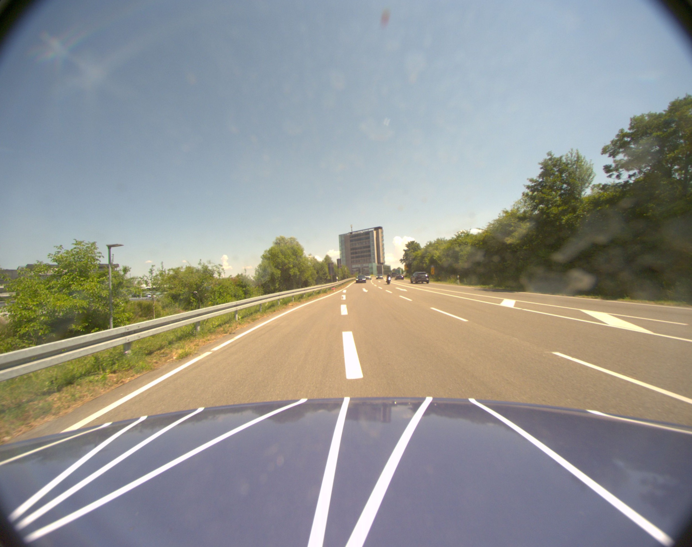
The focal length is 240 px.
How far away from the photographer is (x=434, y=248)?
52.2m

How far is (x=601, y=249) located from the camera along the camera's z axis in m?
15.0

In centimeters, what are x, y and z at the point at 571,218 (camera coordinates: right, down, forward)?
(1524, -393, 1650)

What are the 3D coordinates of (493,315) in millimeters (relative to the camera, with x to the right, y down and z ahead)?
(5368, 1448, 8903)

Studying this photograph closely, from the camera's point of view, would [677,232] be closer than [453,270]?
Yes

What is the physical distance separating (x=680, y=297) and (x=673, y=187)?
565cm

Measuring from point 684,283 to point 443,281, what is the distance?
75.6 feet

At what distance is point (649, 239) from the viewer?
13.1 meters

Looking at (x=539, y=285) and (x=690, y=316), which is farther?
(x=539, y=285)

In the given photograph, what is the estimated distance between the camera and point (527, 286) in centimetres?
2036

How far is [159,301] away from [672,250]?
31.5m

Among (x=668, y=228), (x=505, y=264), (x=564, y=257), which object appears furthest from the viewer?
(x=505, y=264)

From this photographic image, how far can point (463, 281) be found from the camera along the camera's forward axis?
3104 centimetres

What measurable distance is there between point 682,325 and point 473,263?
25130 millimetres

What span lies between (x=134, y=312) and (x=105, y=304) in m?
3.69

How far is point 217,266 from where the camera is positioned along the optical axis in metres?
21.6

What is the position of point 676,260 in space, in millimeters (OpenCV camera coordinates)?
(16640, -822, 12269)

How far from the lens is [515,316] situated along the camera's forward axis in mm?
8740

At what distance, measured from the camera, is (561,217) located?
16.7 m

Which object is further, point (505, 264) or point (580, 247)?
point (505, 264)

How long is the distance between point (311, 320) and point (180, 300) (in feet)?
52.2

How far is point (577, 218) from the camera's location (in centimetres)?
1702

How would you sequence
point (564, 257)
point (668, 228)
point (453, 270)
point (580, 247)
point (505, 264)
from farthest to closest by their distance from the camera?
point (453, 270), point (505, 264), point (564, 257), point (580, 247), point (668, 228)
